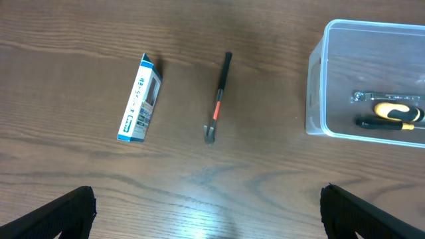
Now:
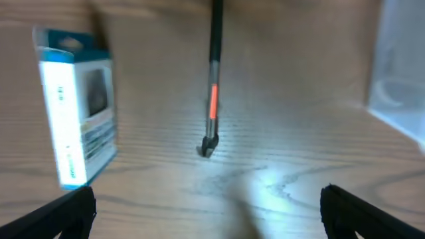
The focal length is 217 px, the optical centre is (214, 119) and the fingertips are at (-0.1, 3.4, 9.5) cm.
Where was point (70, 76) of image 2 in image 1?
[149, 74]
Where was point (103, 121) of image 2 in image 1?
[149, 111]
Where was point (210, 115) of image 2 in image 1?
[213, 117]
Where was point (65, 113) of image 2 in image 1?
[139, 92]
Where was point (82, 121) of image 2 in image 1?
[143, 100]
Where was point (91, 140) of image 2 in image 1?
[142, 115]
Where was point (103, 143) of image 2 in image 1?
[144, 124]
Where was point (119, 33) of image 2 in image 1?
[170, 71]
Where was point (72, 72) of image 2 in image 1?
[150, 73]
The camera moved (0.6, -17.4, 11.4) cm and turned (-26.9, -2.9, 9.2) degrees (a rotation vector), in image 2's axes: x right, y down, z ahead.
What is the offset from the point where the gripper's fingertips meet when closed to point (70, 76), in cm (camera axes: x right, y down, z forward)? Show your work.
In image 1: (149, 74)
Lens distortion: small
With the camera's turn undone = (149, 74) rotated by (26.9, 2.9, -9.2) degrees = (130, -37)
Shift in y = -37 - 76 = -113 px
Pixels from centre = -37 - 119 = -156 px
Depth = (focal length * move down - pixels from centre * move ahead) / shift = (217 * (-17.4) - (-156) * 11.4) / (-113) = (-3775.8 - (-1778.4)) / (-113) = -1997.4 / (-113) = 17.7 cm
Right of the camera ~ -11.9 cm
Down from the camera ~ -3.6 cm
From the fingertips = (right, down, depth) - fingertips = (-11.9, -3.6, 17.7) - (-0.1, 3.4, 9.5) = (-11.8, -7.0, 8.2) cm
Would closing now pinch that exact spot? no
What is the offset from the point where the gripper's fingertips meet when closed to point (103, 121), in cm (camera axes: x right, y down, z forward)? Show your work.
In image 1: (149, 111)
Lens distortion: small
With the camera's turn undone = (149, 111) rotated by (26.9, 2.9, -9.2) degrees = (144, 12)
Shift in y = 12 - 121 = -109 px
Pixels from centre = 12 - 119 = -107 px
Depth = (focal length * move down - pixels from centre * move ahead) / shift = (217 * (-17.4) - (-107) * 11.4) / (-109) = (-3775.8 - (-1219.8)) / (-109) = -2556 / (-109) = 23.4 cm
Right of the camera = (x - centre x) * depth / focal length = (103 - 214) * 23.4 / 217 = -12.0 cm
Down from the camera = (y - centre y) * depth / focal length = (121 - 119) * 23.4 / 217 = 0.2 cm
From the fingertips = (right, down, depth) - fingertips = (-12.0, 0.2, 23.4) - (-0.1, 3.4, 9.5) = (-11.9, -3.2, 13.9) cm
Would closing now pinch that exact spot? no
